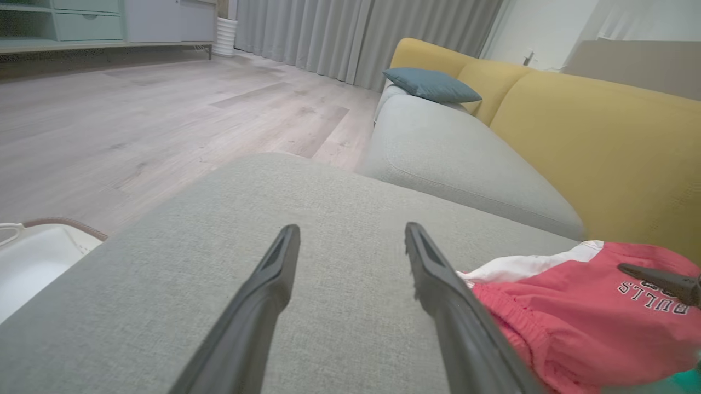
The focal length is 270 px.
How far from the surface at (211, 70) is the surface at (408, 130) (m)?
Answer: About 2.21 m
Where in the image can you see the low cabinet?
Answer: (82, 24)
From this vantage point, how far off is the yellow-backed sofa at (575, 143) (m)?
Answer: About 0.83 m
How far off is the surface at (486, 61) from the surface at (601, 46) (m)?
Answer: About 0.89 m
